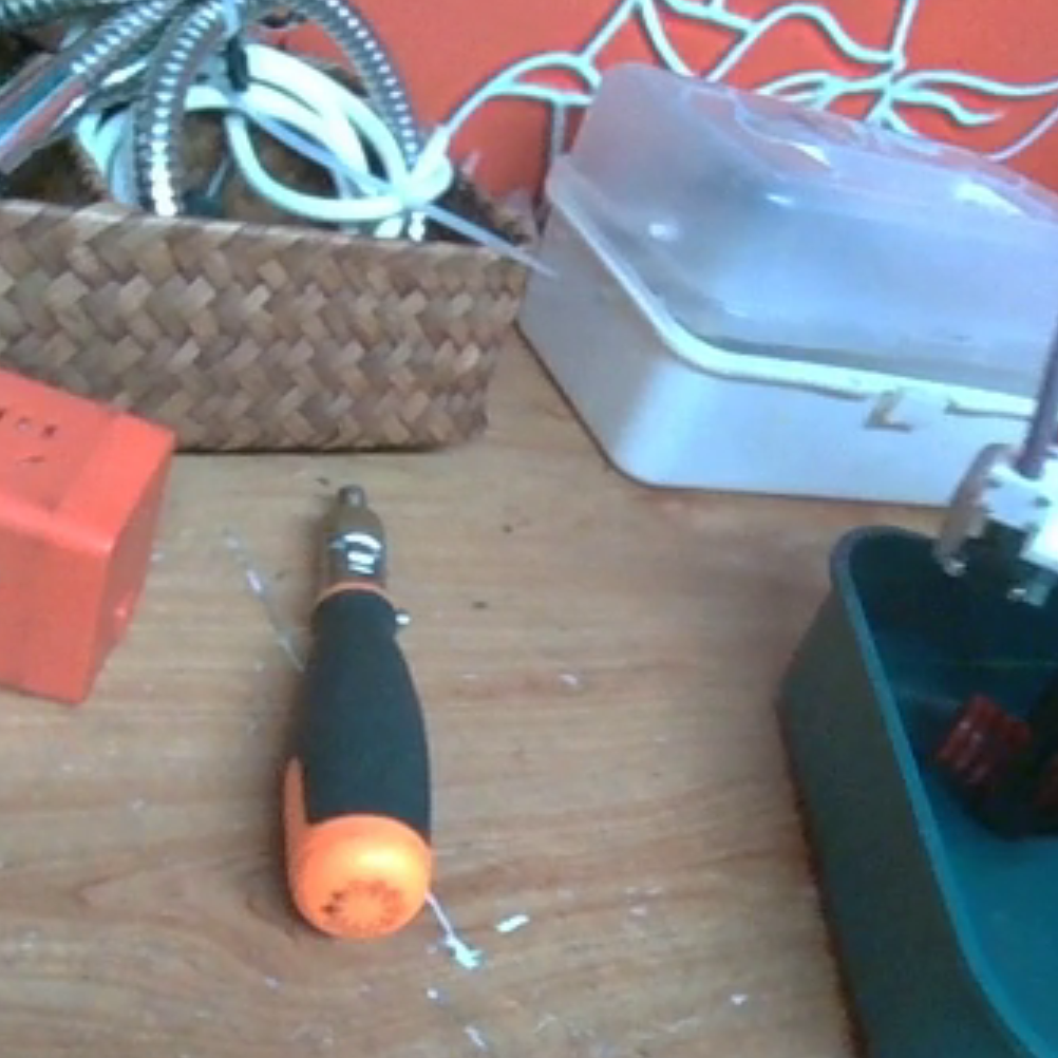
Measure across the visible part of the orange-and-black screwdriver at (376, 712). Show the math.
Physical span ≈ 3.4 cm
Endpoints: (293, 712), (422, 712)
Span in the image = 422 - 293 = 129 px
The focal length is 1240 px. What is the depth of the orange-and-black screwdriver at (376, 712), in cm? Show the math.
Distance = focal length × physical span / span in the image = 1240 × 3.4 / 129 = 32.7 cm
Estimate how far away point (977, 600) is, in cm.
47.0
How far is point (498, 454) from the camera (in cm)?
51.2
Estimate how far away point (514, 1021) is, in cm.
31.4
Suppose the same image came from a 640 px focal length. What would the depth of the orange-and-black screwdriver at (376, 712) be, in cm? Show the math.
Distance = focal length × physical span / span in the image = 640 × 3.4 / 129 = 16.9 cm
